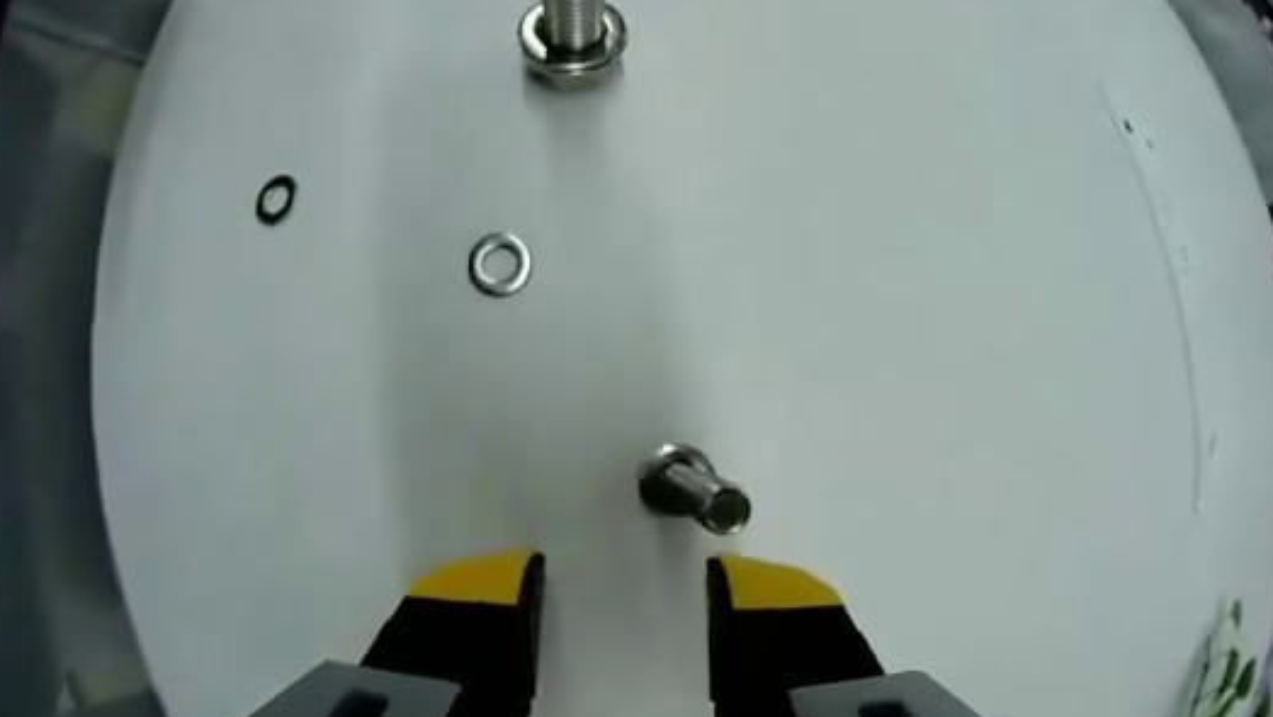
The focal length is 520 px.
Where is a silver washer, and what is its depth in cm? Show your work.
Position in the image: (496, 244)
Edges: (477, 288), (522, 243)
Size in pixels = sqrt((522 - 477)**2 + (288 - 243)**2) = 64 px
Physical size ~ 1.9 cm
Distance from the camera = focal length * physical size / size in pixels = 520 * 1.9 / 64 = 15.4 cm
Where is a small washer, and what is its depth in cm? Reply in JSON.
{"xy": [275, 200], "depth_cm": 15.1}
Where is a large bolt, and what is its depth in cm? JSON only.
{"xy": [572, 32], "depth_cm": 13.9}
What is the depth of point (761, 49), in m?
0.167
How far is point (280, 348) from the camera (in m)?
0.142
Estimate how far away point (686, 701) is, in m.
0.125
